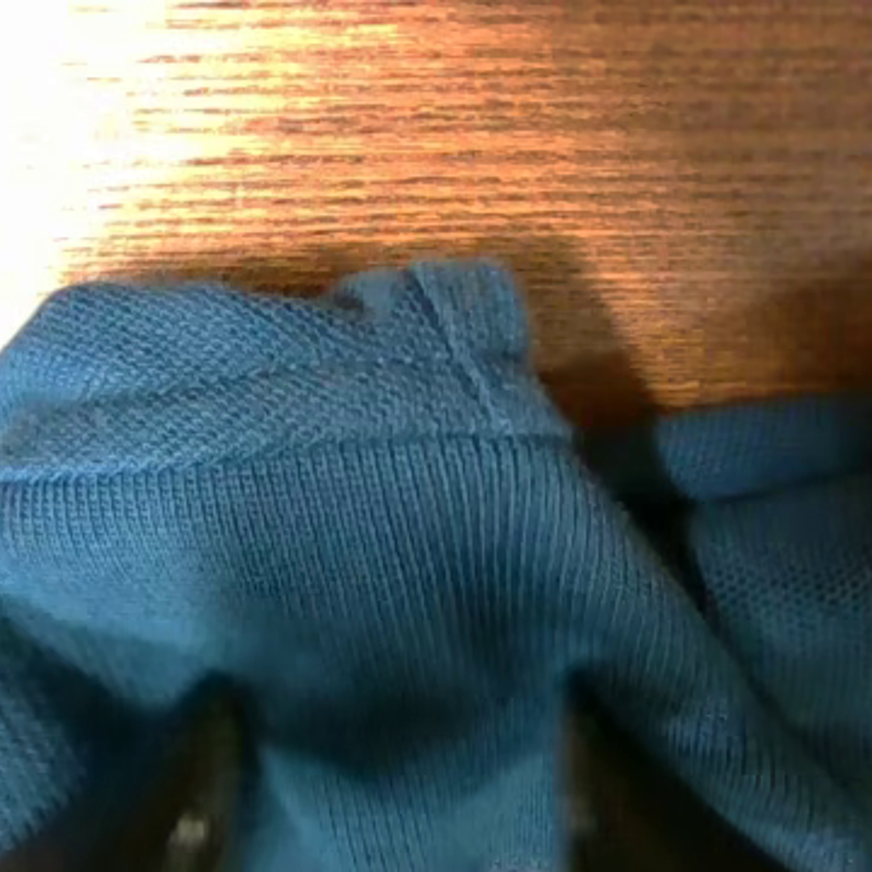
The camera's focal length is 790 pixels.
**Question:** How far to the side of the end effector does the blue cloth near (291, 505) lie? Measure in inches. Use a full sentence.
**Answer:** Taken left-right from the claw, the blue cloth is located 0.4 inches left.

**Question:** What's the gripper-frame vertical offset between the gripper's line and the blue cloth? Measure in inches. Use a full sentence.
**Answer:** To bring the jaws onto the blue cloth vertically in the wrist view, the gripper should travel 1.3 inches up.

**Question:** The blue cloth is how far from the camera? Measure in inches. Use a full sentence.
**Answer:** Judging by eye, the blue cloth is 3.1 inches from the camera.

